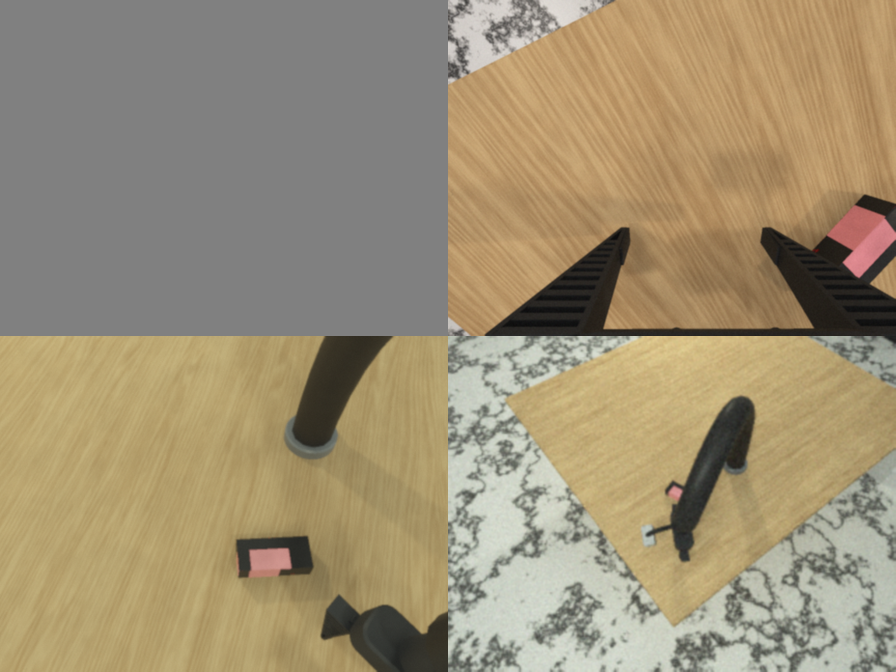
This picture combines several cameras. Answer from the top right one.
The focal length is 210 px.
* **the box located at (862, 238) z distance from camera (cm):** 19
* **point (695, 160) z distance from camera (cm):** 17
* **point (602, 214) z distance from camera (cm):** 16
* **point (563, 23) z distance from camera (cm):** 67
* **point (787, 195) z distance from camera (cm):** 20
